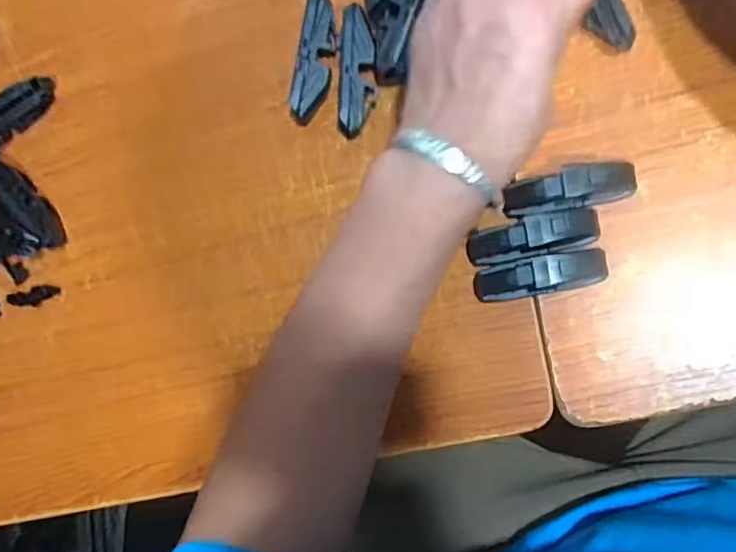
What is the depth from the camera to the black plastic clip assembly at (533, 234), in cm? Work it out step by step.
Edge pixels: (466, 251), (598, 221)
True span across the line of sight ≈ 7.9 cm
Apparent span = sqrt((598 - 466)^2 + (251 - 221)^2) = 135 px
Focal length ≈ 630 px
Distance = focal length * true span / apparent span = 630 * 7.9 / 135 = 36.9 cm
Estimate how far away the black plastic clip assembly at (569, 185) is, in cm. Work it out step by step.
Edge pixels: (504, 196), (636, 177)
True span across the line of sight ≈ 7.7 cm
Apparent span = sqrt((636 - 504)^2 + (196 - 177)^2) = 133 px
Distance = focal length * true span / apparent span = 630 * 7.7 / 133 = 36.5 cm
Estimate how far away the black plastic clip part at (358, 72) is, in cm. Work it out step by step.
Edge pixels: (356, 3), (352, 139)
True span across the line of sight ≈ 8.2 cm
Apparent span = sqrt((356 - 352)^2 + (139 - 3)^2) = 136 px
Distance = focal length * true span / apparent span = 630 * 8.2 / 136 = 38.0 cm
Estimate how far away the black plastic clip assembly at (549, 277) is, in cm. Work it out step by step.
Edge pixels: (473, 288), (607, 263)
True span across the line of sight ≈ 7.9 cm
Apparent span = sqrt((607 - 473)^2 + (288 - 263)^2) = 136 px
Distance = focal length * true span / apparent span = 630 * 7.9 / 136 = 36.6 cm
